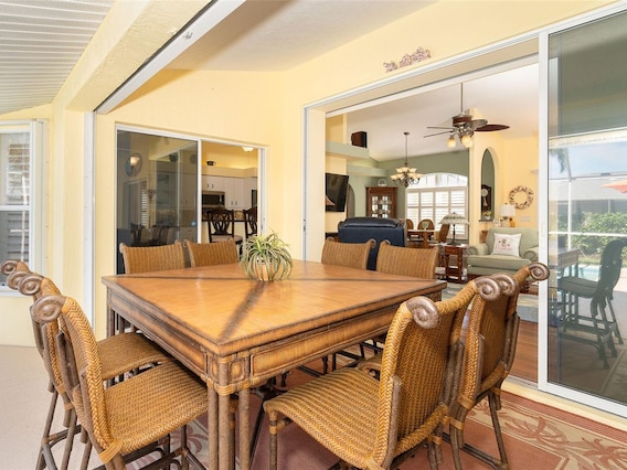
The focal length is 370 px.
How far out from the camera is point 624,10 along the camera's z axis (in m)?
2.10

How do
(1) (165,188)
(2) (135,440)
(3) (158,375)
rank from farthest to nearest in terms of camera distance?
1. (1) (165,188)
2. (3) (158,375)
3. (2) (135,440)

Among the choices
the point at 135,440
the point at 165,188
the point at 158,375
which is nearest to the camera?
the point at 135,440

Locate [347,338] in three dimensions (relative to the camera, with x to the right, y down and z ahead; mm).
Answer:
(135, 417, 1487)

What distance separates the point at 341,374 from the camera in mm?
1517

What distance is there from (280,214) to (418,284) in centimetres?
274

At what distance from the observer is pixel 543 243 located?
2451 mm

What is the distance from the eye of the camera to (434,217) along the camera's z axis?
11.3m

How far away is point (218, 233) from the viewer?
630 cm

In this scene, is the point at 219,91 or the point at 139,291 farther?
the point at 219,91

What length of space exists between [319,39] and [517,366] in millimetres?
3314

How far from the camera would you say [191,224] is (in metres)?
3.90

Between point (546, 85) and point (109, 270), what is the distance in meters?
3.75

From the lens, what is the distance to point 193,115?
3.81m

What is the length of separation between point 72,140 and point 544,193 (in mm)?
3685

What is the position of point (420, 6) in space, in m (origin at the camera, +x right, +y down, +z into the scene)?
(0.84, -1.82, 2.93)

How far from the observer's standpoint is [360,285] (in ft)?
6.36

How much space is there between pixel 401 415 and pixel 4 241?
14.3 feet

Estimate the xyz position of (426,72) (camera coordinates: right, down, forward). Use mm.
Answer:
(926, -1334, 3027)

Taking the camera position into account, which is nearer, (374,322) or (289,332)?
(289,332)

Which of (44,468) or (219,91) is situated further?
(219,91)

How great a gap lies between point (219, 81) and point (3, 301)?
10.0 feet

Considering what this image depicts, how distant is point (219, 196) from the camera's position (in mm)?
6881
